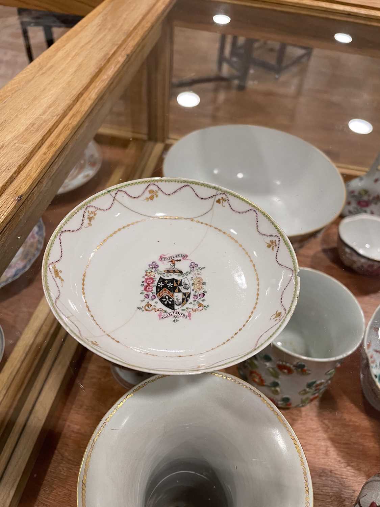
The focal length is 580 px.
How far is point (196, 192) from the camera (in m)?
0.327
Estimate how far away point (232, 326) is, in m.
0.283
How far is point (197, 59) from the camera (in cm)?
45.8
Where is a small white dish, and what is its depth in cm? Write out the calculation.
Position in the image: (170, 275)
Opposite edges: (44, 267), (297, 285)
Span in pixels = √((297 − 44)² + (285 − 267)²) = 254 px
Actual span ≈ 13.1 cm
Distance from the camera = focal length × actual span / span in pixels = 580 × 13.1 / 254 = 29.9 cm
